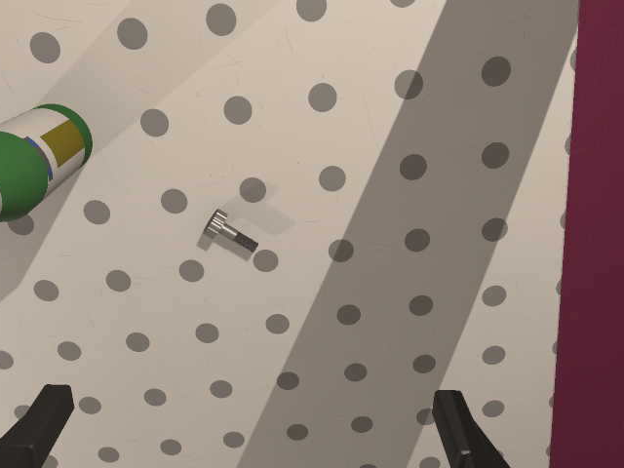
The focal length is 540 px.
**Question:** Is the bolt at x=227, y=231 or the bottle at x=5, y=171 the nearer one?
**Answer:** The bottle is the nearer one.

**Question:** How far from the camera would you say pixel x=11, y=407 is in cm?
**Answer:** I'd estimate 42.3 cm.

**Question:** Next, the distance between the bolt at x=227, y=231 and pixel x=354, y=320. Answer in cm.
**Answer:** Around 11.9 cm.

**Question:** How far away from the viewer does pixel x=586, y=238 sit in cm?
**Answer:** Estimated at 130.7 cm.

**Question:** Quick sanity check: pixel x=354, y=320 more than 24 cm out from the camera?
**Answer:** yes

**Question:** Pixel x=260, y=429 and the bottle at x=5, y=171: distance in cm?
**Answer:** My estimate is 29.0 cm.

